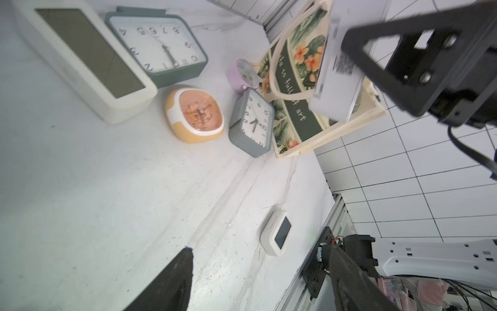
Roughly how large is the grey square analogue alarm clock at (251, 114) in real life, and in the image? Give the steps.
Actual span ~ 15.4 cm
Edges: (248, 153), (254, 89)
Span in the image = sqrt((254 - 248)**2 + (153 - 89)**2) = 64 px
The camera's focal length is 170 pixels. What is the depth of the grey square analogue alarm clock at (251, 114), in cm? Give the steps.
Depth = focal length * actual span / span in the image = 170 * 15.4 / 64 = 40.9 cm
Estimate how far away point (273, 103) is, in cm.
47.9
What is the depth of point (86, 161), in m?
0.216
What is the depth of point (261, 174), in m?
0.431
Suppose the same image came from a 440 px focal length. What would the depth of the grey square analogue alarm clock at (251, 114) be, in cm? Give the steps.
Depth = focal length * actual span / span in the image = 440 * 15.4 / 64 = 105.9 cm
